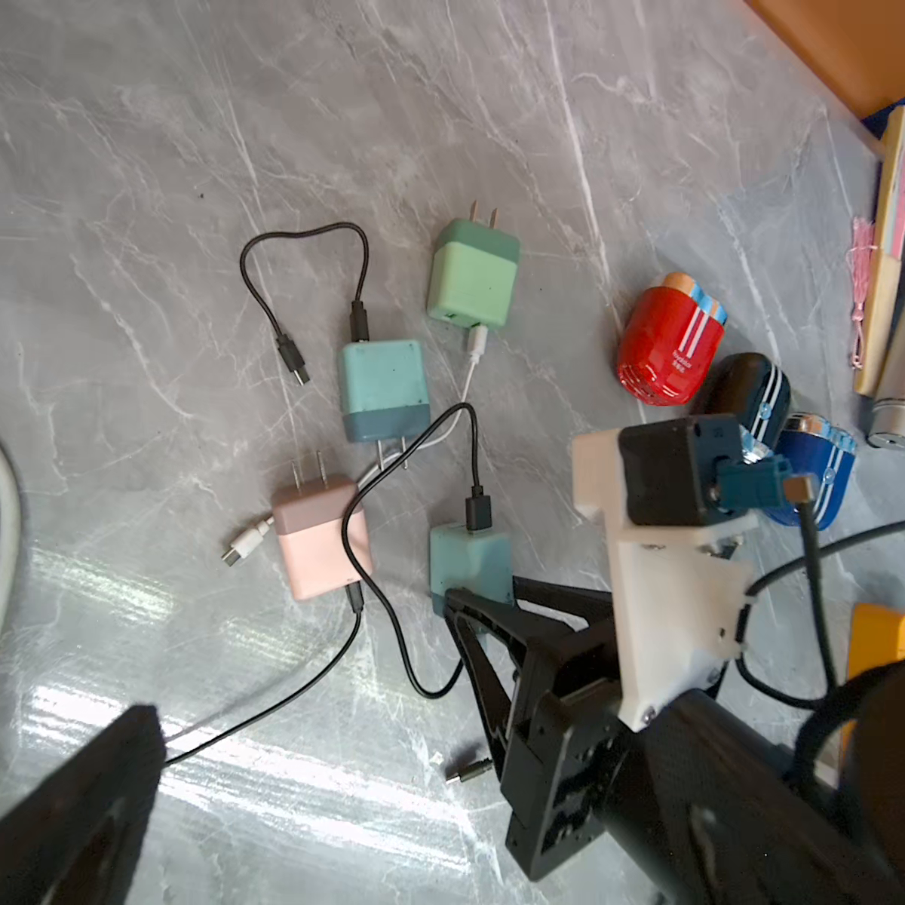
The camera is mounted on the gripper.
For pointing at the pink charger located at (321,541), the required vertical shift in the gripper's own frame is down.
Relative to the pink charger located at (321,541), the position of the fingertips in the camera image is lower.
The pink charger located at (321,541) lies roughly 0.15 meters from the fingertips.
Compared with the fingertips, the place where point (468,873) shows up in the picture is lower.
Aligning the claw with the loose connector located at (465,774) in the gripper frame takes 0.03 meters to the right and 0.19 meters down.
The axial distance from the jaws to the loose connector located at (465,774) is 0.11 meters.
